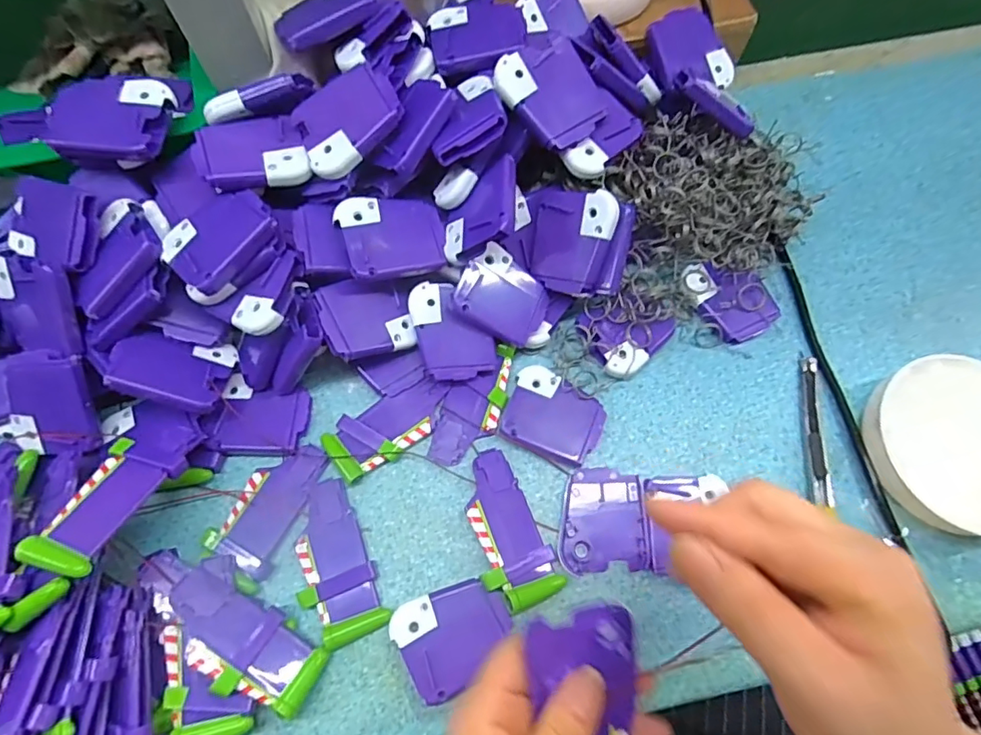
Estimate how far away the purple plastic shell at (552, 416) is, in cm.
34.2
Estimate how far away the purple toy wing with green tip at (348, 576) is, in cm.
31.2
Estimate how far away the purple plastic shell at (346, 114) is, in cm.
30.9
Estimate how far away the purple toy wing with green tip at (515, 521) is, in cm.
31.6
